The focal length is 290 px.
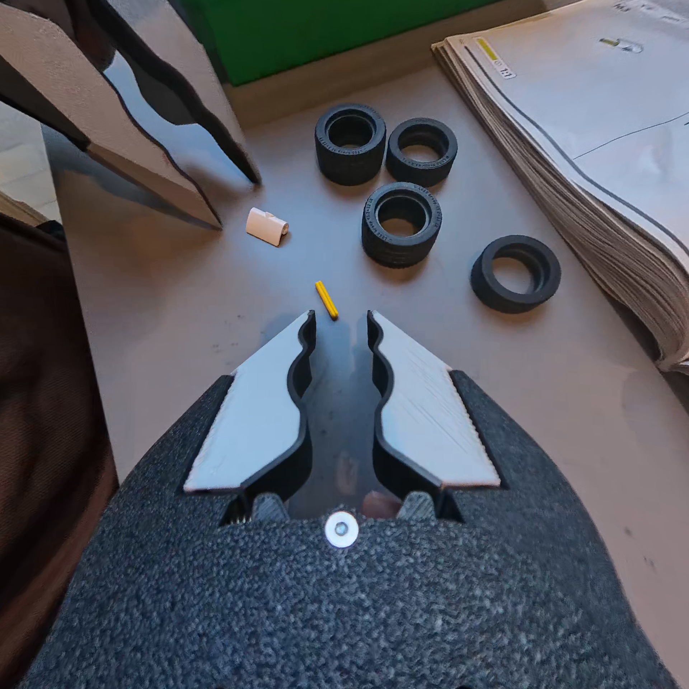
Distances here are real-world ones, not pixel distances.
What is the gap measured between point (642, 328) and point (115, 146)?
0.918 feet

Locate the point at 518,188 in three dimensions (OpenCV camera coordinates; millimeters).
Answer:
(112, -100, 185)

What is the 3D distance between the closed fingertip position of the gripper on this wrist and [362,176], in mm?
97

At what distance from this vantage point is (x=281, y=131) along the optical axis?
0.20 m

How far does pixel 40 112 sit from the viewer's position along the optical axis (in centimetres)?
11.4

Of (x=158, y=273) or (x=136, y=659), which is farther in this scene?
(x=158, y=273)

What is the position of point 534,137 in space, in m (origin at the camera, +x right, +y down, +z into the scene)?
(0.113, -0.123, 0.172)

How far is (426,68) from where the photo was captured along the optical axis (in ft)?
0.71

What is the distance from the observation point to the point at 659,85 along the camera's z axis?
17.5cm

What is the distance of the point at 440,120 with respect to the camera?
202 millimetres

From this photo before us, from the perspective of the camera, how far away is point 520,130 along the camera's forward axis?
0.17 meters

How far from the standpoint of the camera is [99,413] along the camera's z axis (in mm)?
171

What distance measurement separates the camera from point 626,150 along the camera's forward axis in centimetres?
15.8

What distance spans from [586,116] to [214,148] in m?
0.24

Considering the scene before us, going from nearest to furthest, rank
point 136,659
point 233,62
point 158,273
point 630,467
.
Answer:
point 136,659, point 630,467, point 158,273, point 233,62

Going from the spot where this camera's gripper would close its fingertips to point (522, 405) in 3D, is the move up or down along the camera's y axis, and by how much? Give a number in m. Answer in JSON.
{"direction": "down", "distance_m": 0.046}

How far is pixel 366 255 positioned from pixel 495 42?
0.19 m

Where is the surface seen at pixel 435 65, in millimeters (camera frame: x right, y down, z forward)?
(68, -209, 216)

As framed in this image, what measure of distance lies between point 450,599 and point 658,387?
0.18 meters

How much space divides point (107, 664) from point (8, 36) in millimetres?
190

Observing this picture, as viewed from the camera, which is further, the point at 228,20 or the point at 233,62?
the point at 233,62

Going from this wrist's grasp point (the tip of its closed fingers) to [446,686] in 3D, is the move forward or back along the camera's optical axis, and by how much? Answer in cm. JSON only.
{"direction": "back", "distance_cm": 11.6}

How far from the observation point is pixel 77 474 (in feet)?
0.52

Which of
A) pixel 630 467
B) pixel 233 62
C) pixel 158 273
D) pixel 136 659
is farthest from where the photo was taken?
pixel 233 62

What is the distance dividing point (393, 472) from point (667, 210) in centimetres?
18.5

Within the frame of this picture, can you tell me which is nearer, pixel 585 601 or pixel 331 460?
pixel 585 601

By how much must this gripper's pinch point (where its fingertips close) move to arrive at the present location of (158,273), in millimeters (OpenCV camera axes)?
(-111, -29, 21)
